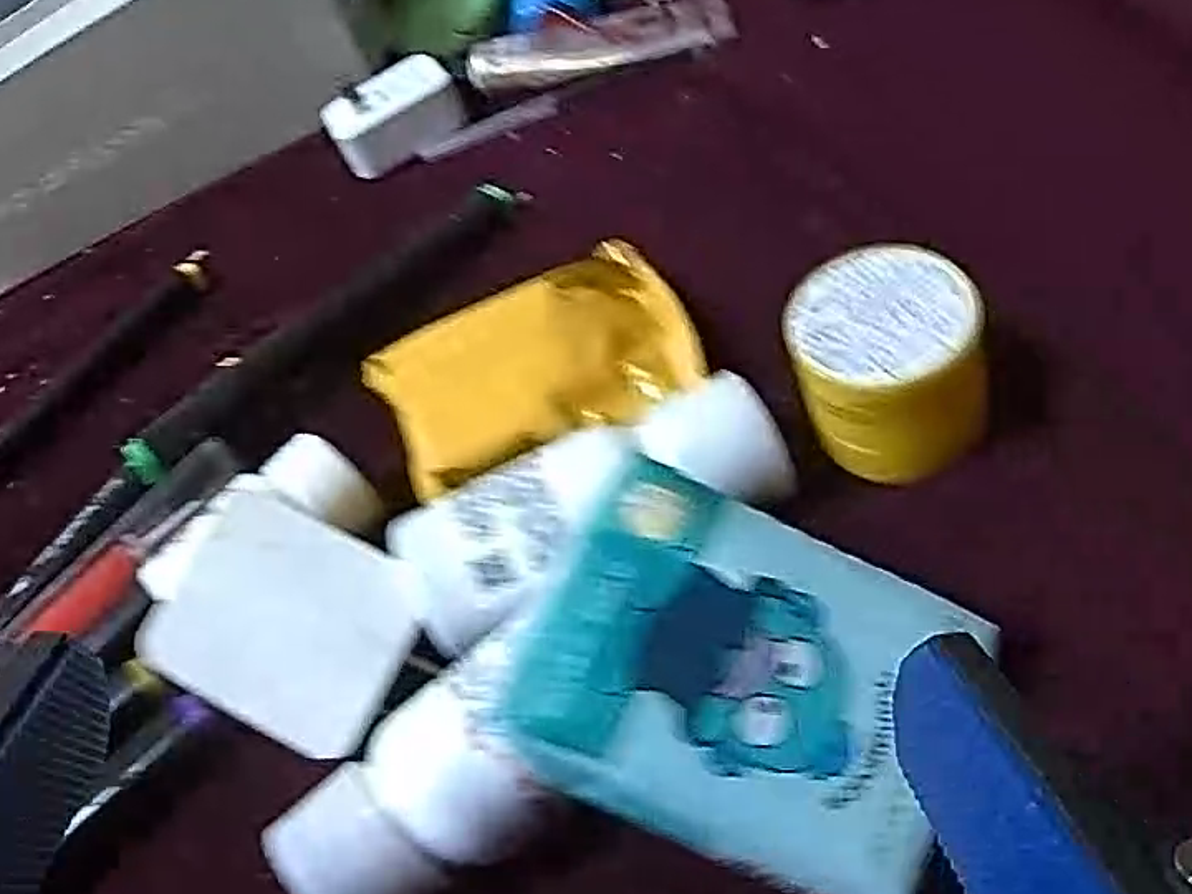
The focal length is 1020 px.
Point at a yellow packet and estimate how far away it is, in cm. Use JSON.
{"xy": [585, 345], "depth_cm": 23.6}
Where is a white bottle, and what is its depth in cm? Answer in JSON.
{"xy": [482, 547], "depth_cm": 19.8}
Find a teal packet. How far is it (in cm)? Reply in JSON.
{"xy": [704, 666], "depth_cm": 14.7}
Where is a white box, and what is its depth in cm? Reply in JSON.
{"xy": [197, 45], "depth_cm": 40.3}
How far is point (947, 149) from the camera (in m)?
0.266
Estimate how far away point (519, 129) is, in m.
0.372
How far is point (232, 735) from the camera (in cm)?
22.5
